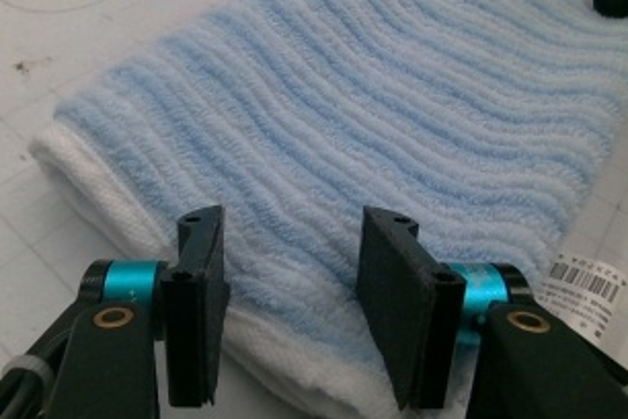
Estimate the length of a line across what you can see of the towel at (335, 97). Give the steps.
Physical size: about 12.8 cm
Opposite edges: (222, 5), (544, 266)
Size in pixels = sqrt((544 - 222)^2 + (266 - 5)^2) = 414 px
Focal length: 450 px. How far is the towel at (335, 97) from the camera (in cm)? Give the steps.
Depth = focal length * physical size / size in pixels = 450 * 12.8 / 414 = 13.9 cm
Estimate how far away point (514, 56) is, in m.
0.171
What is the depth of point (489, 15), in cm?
18.0
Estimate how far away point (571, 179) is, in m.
0.132
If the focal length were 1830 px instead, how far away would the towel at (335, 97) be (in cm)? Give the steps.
Depth = focal length * physical size / size in pixels = 1830 * 12.8 / 414 = 56.6 cm
